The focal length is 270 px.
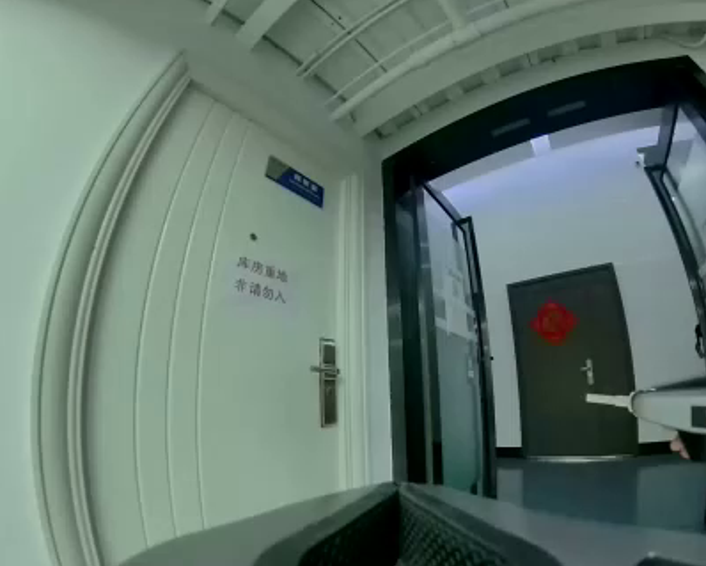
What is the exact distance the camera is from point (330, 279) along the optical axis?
1.147 metres

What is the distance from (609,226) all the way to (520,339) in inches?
82.92

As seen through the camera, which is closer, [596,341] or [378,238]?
[378,238]

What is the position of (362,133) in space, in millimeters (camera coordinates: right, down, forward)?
(40, -939, 1653)

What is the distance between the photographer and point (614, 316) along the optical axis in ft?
7.873

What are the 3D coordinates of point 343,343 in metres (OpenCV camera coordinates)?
(-0.042, 0.238, 1.053)

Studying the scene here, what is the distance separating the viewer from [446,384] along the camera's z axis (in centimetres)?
121.0

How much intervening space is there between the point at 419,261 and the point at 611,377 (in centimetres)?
308.6

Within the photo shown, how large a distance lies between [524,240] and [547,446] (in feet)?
9.544

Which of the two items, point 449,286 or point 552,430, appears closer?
point 449,286

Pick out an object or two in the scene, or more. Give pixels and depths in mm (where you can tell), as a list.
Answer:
- red ornament [552,322]: 2887 mm
- key [612,401]

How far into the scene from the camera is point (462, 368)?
1391 millimetres

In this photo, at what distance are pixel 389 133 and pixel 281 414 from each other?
1886mm

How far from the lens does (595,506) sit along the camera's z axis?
1.497 metres

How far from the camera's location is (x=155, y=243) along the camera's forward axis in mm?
694

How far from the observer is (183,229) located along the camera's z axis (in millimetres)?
766

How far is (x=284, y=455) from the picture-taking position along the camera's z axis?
0.737m

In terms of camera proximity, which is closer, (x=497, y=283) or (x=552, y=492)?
(x=552, y=492)
